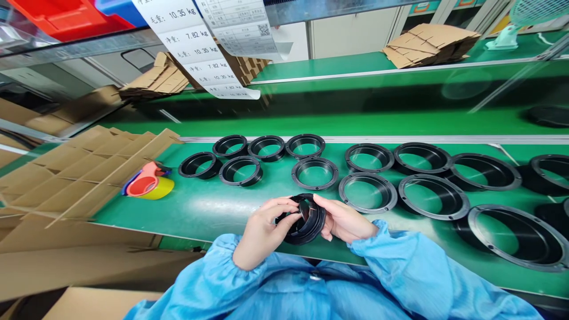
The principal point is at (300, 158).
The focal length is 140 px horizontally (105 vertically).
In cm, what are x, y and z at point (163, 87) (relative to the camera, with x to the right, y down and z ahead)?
(-97.6, -66.9, 101.0)

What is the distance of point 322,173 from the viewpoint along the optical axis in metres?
0.423

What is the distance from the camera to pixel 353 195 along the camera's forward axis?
1.184 feet

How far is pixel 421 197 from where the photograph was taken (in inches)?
13.59

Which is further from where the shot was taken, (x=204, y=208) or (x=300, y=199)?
(x=204, y=208)

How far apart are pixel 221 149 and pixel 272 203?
1.223 ft

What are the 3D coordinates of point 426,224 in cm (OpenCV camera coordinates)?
(27.7, 19.2, 31.0)

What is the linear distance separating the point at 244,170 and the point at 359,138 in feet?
1.403

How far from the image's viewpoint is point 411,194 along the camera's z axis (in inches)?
13.79

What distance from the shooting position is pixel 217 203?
0.411 m

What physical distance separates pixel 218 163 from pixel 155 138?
0.277 meters

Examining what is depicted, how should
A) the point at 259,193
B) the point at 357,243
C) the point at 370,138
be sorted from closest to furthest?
1. the point at 357,243
2. the point at 259,193
3. the point at 370,138

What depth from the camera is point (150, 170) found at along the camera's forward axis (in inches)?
18.43

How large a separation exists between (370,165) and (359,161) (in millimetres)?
35

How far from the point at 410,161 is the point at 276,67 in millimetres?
1435

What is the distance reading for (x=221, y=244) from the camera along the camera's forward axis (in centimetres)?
23.7

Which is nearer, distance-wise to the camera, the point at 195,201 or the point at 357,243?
the point at 357,243

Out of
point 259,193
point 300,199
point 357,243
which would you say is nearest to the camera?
point 357,243

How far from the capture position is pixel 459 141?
0.426m

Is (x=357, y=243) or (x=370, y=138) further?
(x=370, y=138)

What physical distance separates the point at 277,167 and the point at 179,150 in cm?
45.8

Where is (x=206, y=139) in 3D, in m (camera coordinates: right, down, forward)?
(-0.412, -0.112, 0.622)

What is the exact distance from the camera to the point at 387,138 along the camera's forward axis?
0.499 meters
